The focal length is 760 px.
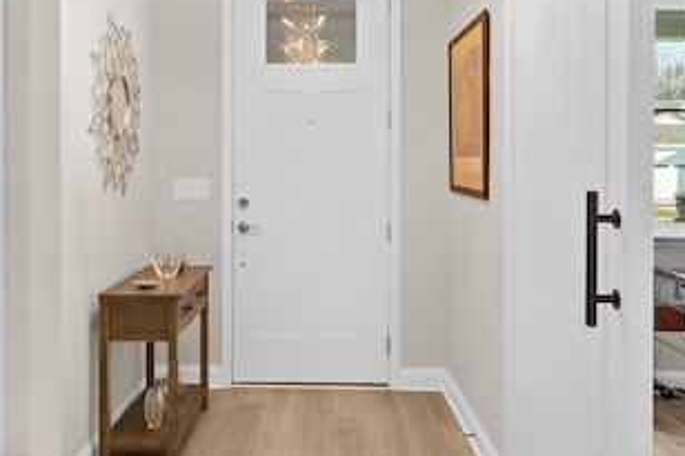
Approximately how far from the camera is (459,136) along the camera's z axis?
3988 mm

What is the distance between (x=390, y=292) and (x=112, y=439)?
74.2 inches

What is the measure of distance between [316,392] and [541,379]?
2.29 m

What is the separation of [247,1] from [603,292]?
3199 millimetres

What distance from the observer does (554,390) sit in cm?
221

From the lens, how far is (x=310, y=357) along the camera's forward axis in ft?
15.0

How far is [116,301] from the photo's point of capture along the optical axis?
10.5 ft

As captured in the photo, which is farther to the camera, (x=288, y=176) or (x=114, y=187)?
(x=288, y=176)

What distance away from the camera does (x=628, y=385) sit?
166cm

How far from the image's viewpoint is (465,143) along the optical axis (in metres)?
3.79

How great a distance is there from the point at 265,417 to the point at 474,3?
2318 millimetres

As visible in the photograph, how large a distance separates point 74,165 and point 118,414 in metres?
1.29

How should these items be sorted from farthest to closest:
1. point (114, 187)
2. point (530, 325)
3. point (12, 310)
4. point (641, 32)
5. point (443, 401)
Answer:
point (443, 401) → point (114, 187) → point (12, 310) → point (530, 325) → point (641, 32)

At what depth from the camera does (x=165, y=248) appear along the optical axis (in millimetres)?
4475

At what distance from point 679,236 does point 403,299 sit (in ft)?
5.50

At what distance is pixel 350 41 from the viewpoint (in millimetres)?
4479

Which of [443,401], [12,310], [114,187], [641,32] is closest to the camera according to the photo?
[641,32]

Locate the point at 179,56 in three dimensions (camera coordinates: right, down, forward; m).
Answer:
(-0.97, -1.01, 4.40)

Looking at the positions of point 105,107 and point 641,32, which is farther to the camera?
point 105,107

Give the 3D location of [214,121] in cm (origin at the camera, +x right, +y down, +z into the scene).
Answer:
(-76, -63, 443)

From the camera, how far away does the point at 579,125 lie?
200cm

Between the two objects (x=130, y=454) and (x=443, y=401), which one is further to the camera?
(x=443, y=401)

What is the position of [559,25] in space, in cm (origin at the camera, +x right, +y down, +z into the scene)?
(61, -57, 216)
